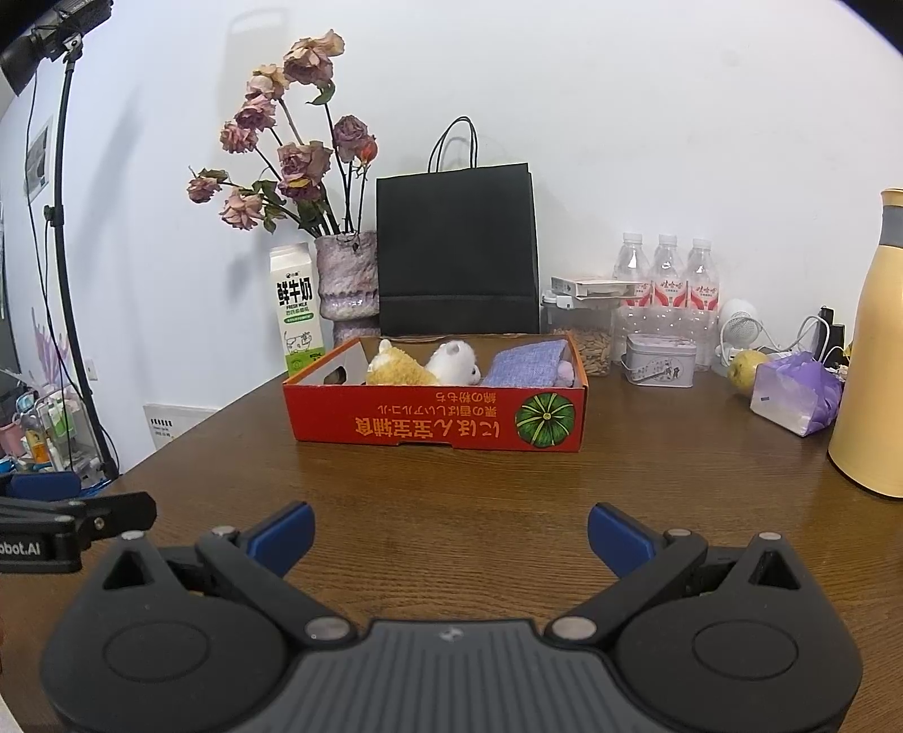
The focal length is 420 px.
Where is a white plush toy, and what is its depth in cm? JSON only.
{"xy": [457, 361], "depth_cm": 47.9}
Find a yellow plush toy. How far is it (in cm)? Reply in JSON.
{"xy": [391, 367], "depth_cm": 43.5}
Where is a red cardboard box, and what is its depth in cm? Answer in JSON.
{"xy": [428, 423], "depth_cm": 43.0}
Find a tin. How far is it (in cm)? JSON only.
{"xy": [660, 361], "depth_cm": 56.0}
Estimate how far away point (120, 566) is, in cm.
6.1
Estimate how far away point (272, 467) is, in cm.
42.0
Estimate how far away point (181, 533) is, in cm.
31.0
